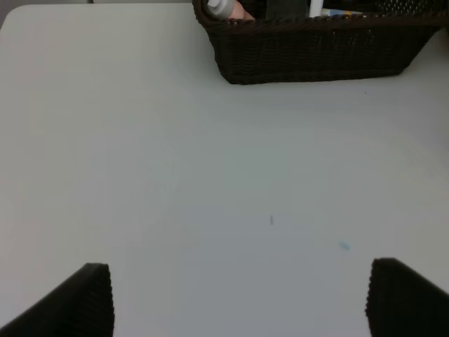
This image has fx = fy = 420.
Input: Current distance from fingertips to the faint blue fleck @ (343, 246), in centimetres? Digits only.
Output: 30.7
